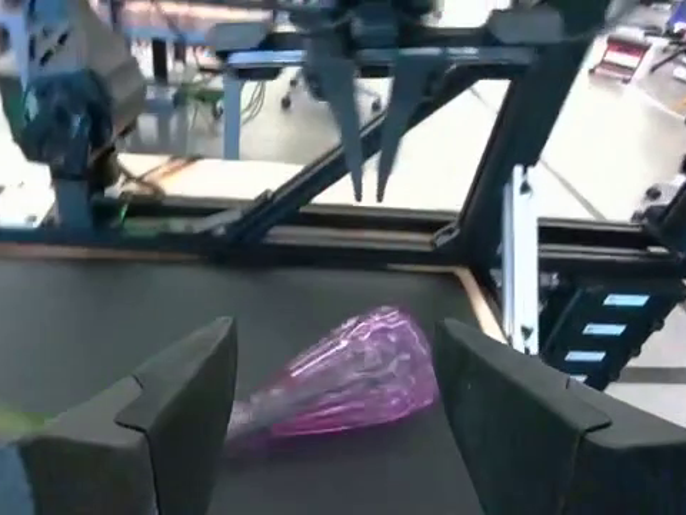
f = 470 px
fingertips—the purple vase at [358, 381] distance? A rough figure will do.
18 centimeters
